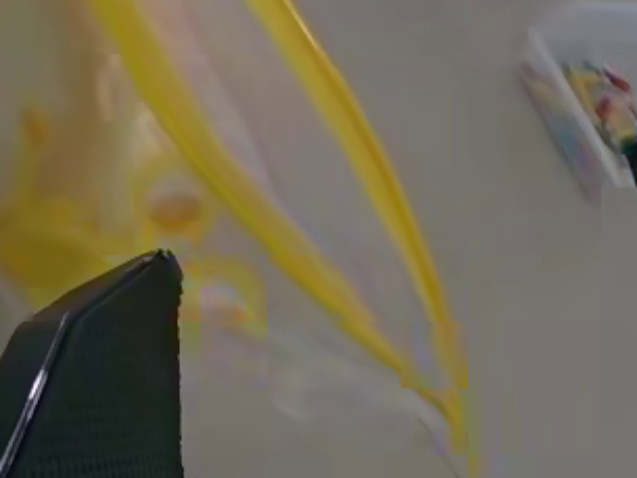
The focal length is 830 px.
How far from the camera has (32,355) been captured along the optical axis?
0.076m

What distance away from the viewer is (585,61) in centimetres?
44.6

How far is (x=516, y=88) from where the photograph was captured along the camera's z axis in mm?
411

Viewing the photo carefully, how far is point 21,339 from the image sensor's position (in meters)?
0.079

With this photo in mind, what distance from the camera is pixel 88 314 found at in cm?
8.3

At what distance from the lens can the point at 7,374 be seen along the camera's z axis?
75 millimetres

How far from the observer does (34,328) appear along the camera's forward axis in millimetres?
80
